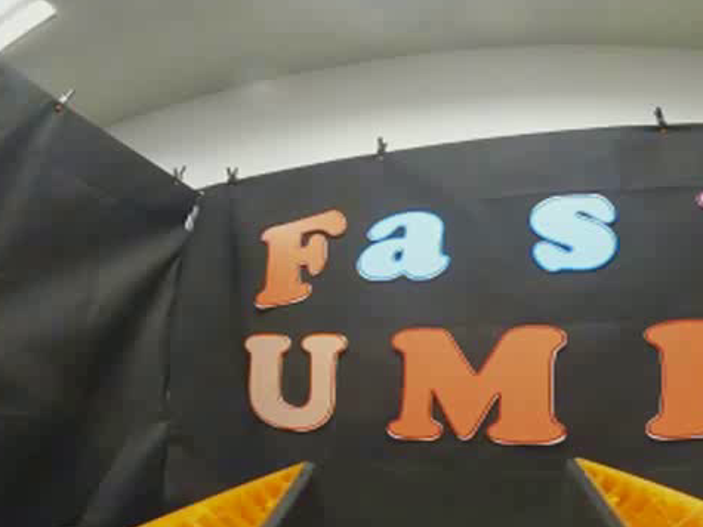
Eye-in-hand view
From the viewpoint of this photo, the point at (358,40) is 2.50 meters away.
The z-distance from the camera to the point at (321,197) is 1.43 meters.
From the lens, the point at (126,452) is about 1.23 meters away.
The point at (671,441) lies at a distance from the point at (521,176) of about 0.80 meters.
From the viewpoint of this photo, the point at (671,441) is 0.75 meters away.
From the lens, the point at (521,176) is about 1.15 meters away.
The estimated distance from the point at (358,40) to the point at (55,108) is 1.85 meters.
